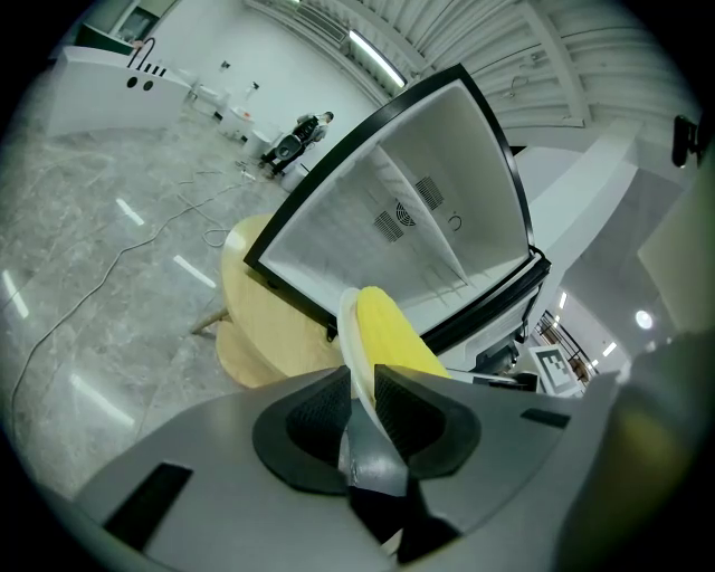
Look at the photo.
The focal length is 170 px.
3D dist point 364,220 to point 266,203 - 197.5 cm
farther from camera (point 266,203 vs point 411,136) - point 266,203
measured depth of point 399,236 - 46.9 cm
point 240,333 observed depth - 21.4 cm
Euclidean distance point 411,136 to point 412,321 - 46.3 cm
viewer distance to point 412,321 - 43.1 cm
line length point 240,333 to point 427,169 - 53.0 cm
